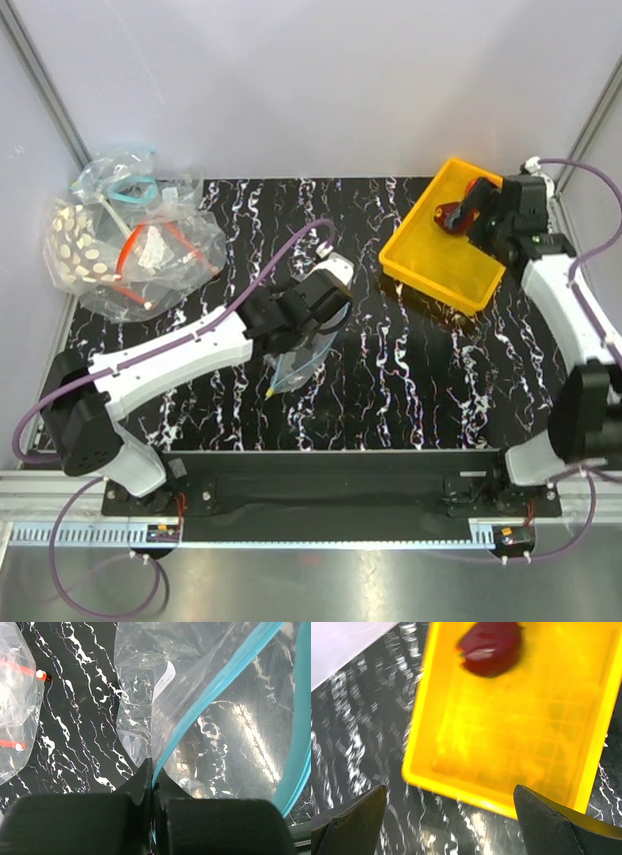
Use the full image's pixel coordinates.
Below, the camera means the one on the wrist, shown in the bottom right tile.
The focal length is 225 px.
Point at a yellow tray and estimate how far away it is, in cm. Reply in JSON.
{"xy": [524, 736], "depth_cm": 32.3}
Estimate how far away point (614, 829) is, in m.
0.075
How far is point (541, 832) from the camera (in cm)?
10.5
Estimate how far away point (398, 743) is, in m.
0.428
